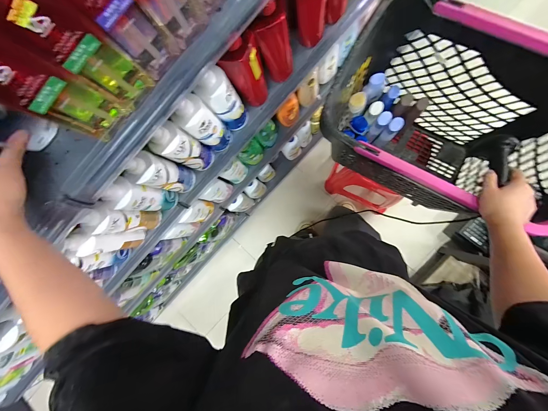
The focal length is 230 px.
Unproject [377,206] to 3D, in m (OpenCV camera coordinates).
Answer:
(0.529, 0.004, 1.201)

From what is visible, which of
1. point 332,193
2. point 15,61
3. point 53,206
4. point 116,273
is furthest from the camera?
point 332,193

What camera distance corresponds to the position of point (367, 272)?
0.336 metres

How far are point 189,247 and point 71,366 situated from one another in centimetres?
82.8

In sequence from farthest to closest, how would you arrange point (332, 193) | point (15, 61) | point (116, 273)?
point (332, 193), point (116, 273), point (15, 61)

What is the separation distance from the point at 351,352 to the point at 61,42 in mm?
427

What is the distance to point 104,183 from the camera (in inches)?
15.44

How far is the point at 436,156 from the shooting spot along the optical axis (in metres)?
0.909

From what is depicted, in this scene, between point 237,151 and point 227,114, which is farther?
point 237,151

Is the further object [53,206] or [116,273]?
[116,273]

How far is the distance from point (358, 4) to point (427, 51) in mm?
238

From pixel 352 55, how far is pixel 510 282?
1.759 feet

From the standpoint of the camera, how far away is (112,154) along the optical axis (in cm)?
37.5

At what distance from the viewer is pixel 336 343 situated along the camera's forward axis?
23.9 centimetres

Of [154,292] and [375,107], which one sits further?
[154,292]

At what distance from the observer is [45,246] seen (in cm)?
34.1

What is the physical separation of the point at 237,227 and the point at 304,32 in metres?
1.001

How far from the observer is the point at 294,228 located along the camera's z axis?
58.20 inches

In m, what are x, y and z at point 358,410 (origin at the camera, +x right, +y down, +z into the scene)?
(0.069, 0.167, 0.190)

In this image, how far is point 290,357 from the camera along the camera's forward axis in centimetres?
23.0

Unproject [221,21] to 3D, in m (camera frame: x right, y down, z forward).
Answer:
(-0.080, -0.281, 0.357)

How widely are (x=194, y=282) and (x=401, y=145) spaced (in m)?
1.305

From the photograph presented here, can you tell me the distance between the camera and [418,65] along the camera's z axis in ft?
2.182
